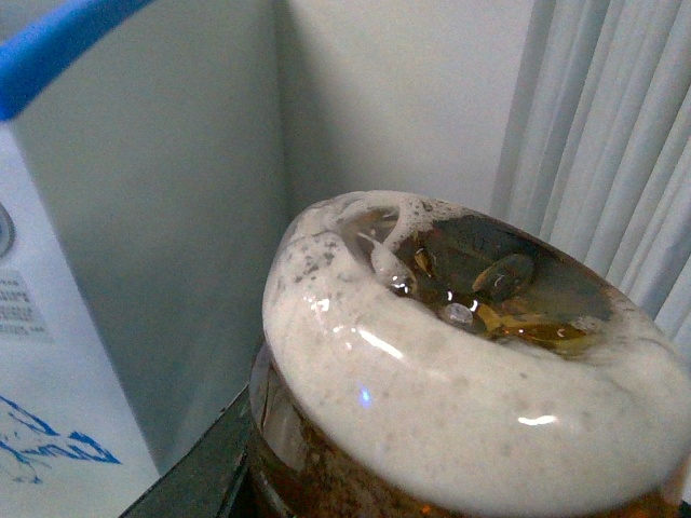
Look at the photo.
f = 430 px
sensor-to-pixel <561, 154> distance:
56.5 centimetres
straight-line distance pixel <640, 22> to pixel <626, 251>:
20.9 centimetres
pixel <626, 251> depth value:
41.0 centimetres
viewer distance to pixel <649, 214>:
38.0 centimetres
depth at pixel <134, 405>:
35.8 centimetres
